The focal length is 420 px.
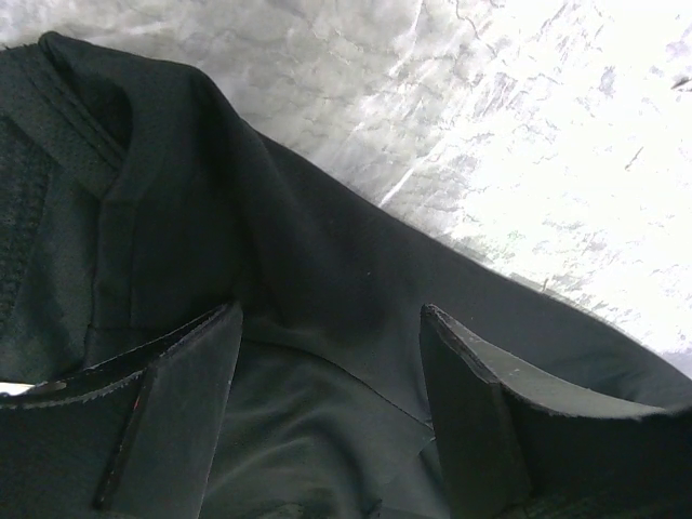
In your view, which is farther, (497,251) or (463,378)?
(497,251)

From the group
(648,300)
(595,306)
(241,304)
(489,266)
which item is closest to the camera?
(241,304)

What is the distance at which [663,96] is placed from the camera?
0.191 metres

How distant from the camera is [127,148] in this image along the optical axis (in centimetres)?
11.2

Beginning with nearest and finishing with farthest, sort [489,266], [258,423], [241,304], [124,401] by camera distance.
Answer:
[124,401], [241,304], [258,423], [489,266]

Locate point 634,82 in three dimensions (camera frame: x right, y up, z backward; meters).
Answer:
(0.124, 0.077, -0.178)

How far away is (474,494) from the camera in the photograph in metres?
0.087

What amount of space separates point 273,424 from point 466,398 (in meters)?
0.115

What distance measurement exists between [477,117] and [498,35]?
0.027 metres

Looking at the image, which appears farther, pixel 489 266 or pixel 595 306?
pixel 595 306

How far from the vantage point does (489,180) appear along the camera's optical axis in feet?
0.567

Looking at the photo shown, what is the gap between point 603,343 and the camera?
287 millimetres

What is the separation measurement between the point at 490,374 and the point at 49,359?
128mm

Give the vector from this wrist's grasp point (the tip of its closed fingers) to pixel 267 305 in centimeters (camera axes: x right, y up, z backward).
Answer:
(-2.2, 0.2, -0.5)

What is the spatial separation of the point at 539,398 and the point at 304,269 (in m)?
0.096

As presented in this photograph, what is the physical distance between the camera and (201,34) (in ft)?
0.346

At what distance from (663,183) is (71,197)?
27.4cm

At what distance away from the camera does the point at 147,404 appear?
83 mm

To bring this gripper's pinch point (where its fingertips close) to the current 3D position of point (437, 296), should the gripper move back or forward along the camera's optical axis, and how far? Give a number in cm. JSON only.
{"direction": "forward", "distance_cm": 4.5}

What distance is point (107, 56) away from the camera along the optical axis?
0.099 meters

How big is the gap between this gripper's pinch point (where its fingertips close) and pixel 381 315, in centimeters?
3.8

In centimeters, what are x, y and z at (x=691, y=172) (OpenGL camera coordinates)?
(19.4, 5.0, -23.3)

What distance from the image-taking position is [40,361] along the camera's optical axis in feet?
0.418

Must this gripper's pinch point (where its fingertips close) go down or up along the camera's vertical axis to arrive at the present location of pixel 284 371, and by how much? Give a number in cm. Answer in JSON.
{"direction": "down", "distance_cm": 2.7}

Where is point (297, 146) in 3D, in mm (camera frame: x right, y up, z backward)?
(-14, 36, -131)

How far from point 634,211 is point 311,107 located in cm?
19.8

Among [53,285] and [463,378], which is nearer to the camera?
[463,378]
